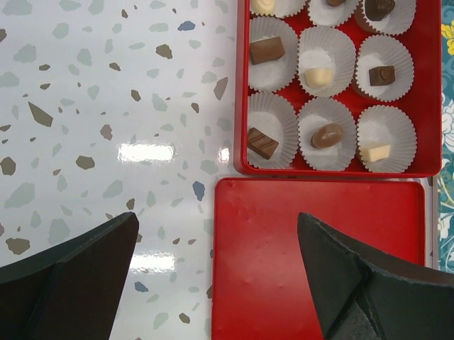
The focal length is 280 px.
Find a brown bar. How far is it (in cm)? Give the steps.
Pixel: (268, 49)
Edge pixels: (264, 40), (269, 60)
Apparent span = sqrt((269 - 264)^2 + (60 - 40)^2) = 21 px
True span: about 2.2 cm
Depth = focal length * true span / apparent span = 280 * 2.2 / 21 = 29.3 cm
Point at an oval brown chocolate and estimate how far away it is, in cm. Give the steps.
Pixel: (330, 134)
Edge pixels: (313, 146), (341, 127)
Apparent span = sqrt((341 - 313)^2 + (146 - 127)^2) = 34 px
True span: about 3.6 cm
Depth = focal length * true span / apparent span = 280 * 3.6 / 34 = 29.6 cm
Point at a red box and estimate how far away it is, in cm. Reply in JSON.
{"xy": [421, 103], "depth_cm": 29.3}
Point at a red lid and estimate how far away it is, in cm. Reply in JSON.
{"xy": [262, 300], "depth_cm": 30.6}
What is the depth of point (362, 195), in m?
0.323
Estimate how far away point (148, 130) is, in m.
0.299
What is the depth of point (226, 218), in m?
0.305
